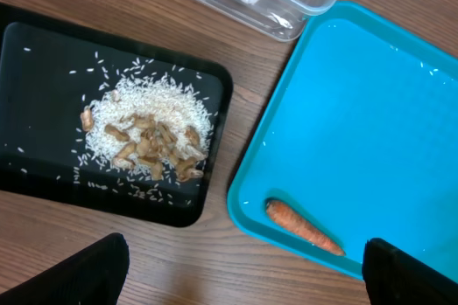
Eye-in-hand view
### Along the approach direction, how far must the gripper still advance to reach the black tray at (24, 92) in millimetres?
244mm.

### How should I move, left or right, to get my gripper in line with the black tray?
Left.

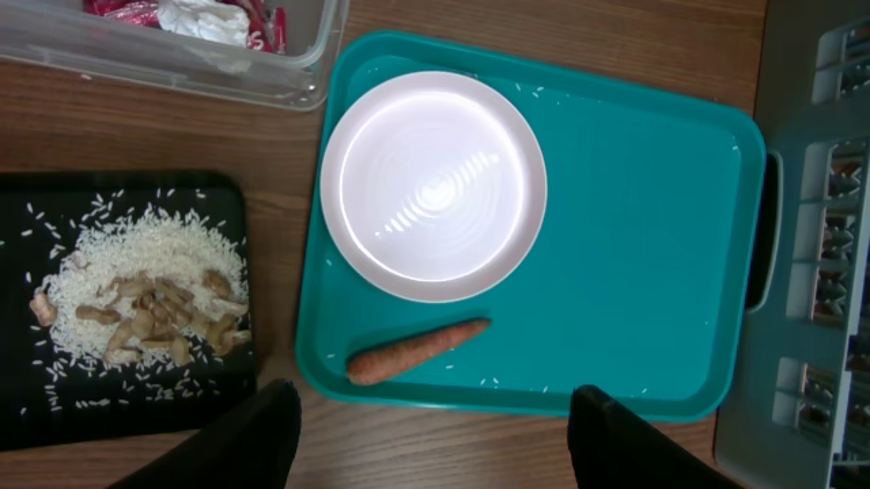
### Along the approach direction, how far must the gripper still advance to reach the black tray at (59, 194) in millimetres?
234mm.

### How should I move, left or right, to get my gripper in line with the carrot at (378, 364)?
Left.

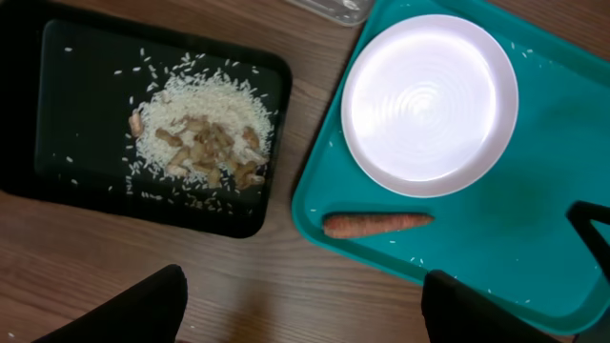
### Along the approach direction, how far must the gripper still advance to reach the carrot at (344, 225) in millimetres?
208mm.

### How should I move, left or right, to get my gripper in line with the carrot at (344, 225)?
Right.

